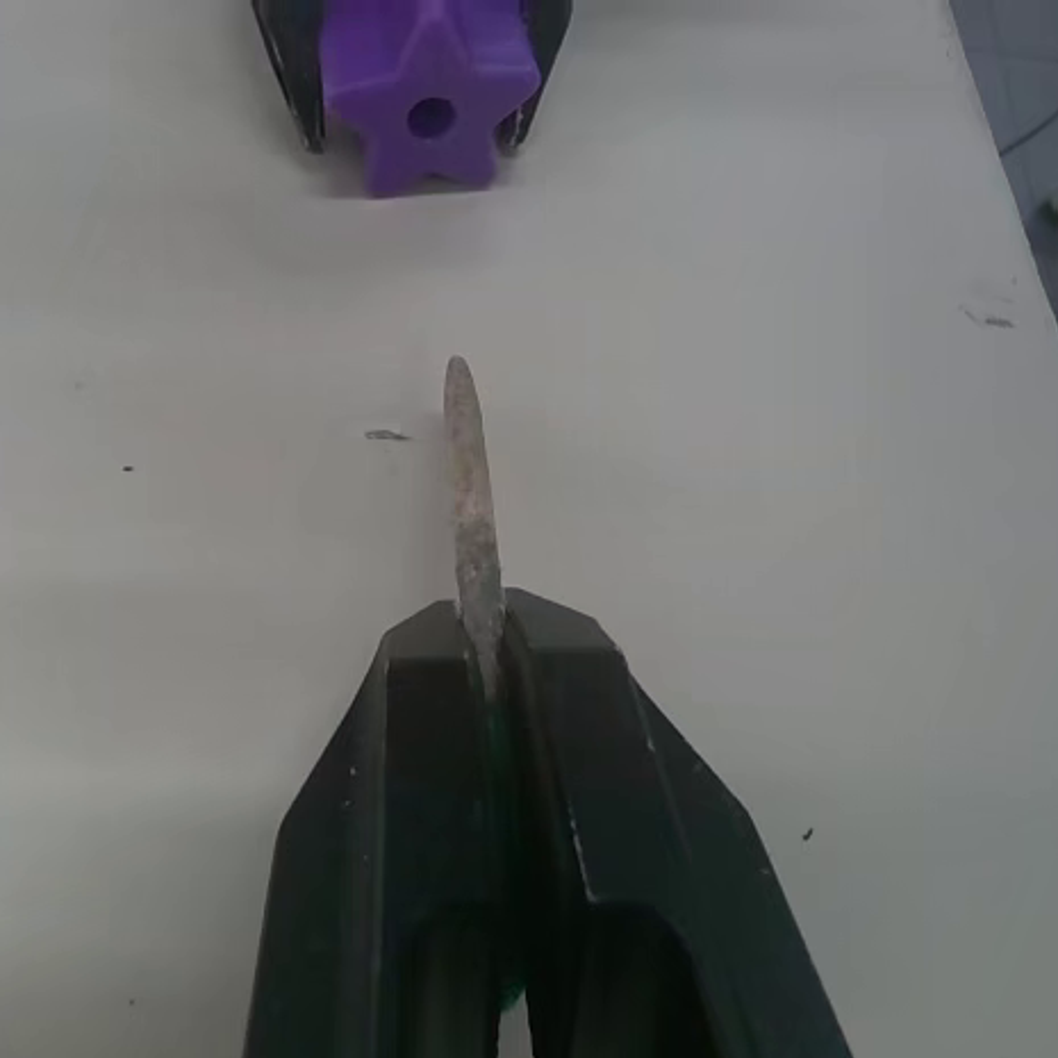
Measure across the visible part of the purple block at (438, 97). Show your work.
Physical span ≈ 3.1 cm
Edge pixels: (324, 97), (529, 97)
Span in the image = 529 - 324 = 205 px
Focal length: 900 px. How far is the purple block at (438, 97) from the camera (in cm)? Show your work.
Depth = focal length · physical span / span in the image = 900 · 3.1 / 205 = 13.6 cm
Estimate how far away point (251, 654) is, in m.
0.110
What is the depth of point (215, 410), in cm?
12.7
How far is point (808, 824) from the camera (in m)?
0.103
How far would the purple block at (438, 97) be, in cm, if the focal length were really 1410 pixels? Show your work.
Depth = focal length · physical span / span in the image = 1410 · 3.1 / 205 = 21.3 cm
